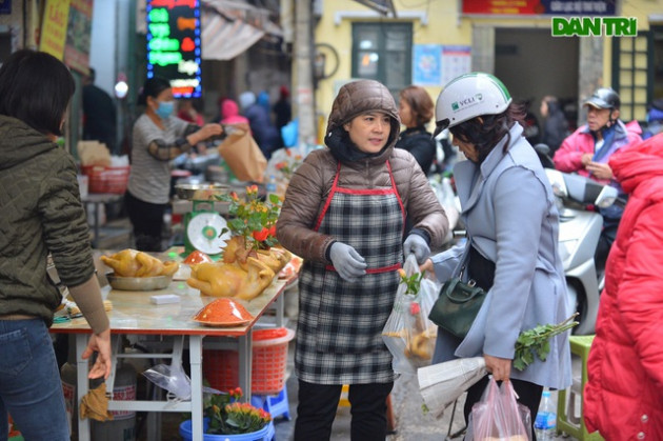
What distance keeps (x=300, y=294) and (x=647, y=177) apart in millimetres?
2634

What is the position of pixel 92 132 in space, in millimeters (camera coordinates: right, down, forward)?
(-3469, -1281, 25152)

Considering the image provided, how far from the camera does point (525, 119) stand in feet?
22.8

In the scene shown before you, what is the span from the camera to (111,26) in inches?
1084

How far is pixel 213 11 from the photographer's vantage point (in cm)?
2563

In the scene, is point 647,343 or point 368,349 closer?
point 647,343

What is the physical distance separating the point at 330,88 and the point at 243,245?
19828 millimetres

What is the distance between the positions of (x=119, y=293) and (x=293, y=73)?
16425mm

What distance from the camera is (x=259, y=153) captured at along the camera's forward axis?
15.1 metres

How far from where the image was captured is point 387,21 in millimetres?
29352

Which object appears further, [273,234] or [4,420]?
[273,234]

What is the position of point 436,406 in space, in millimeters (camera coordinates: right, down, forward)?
(394, 701, 6535)

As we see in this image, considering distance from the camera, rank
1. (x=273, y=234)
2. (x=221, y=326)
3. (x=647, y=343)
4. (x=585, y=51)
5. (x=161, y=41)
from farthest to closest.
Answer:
(x=585, y=51)
(x=161, y=41)
(x=273, y=234)
(x=221, y=326)
(x=647, y=343)

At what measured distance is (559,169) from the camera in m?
14.8

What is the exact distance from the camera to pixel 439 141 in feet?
74.0

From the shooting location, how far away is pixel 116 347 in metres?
8.43

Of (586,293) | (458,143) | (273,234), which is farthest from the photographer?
(586,293)

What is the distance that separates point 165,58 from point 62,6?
261 inches

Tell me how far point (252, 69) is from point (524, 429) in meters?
39.8

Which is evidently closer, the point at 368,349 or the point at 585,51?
the point at 368,349

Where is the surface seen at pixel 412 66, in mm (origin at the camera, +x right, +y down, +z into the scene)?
(1366, -2607, 29459)

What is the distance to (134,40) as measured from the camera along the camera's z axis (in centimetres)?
2898

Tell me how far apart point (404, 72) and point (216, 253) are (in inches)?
719
